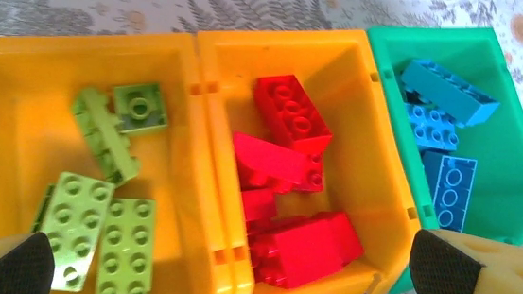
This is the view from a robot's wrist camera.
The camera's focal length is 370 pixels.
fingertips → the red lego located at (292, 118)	17.8 centimetres
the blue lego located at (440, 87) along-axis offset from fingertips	19.1 centimetres
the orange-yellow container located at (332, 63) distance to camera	26.7 centimetres
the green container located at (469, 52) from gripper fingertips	29.1 centimetres
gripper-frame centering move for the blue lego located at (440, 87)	16.3 centimetres right and 3.2 centimetres down
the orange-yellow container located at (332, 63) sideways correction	7.6 centimetres right
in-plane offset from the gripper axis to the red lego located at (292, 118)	4.7 centimetres right and 4.6 centimetres down
